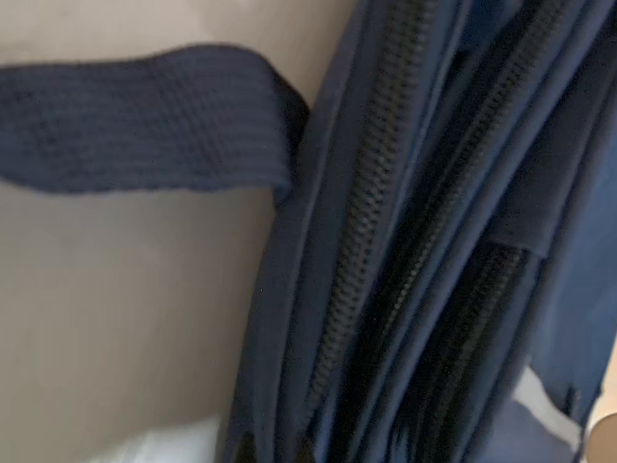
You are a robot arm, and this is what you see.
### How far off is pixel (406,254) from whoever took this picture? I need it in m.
The camera is 0.091 m from pixel (406,254).

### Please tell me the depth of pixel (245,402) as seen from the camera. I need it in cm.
It's about 9.0 cm away.

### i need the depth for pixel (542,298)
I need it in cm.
Somewhere near 9.2 cm.

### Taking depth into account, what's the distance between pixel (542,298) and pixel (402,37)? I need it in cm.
approx 6.0 cm

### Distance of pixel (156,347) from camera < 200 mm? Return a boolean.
true

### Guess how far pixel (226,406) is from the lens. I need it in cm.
Roughly 10.2 cm from the viewpoint.

